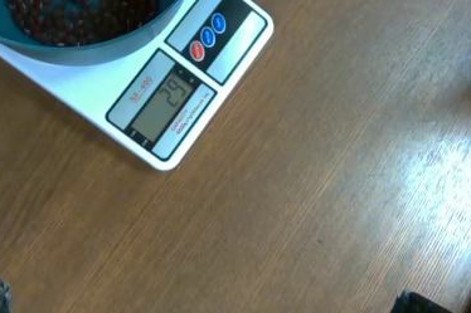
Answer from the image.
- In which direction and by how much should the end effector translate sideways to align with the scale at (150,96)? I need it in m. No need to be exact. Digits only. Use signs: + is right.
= -0.04
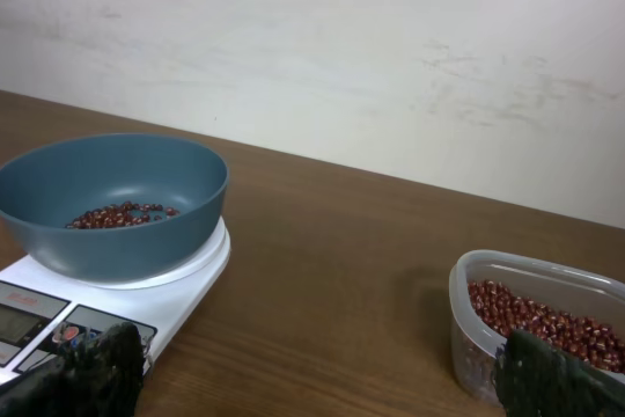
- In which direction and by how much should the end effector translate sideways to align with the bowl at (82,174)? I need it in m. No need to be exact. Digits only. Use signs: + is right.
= -0.23
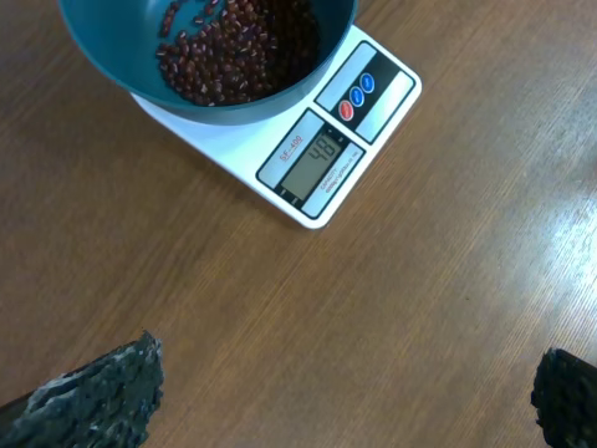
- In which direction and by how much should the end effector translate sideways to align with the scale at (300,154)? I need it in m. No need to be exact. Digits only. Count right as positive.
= -0.04
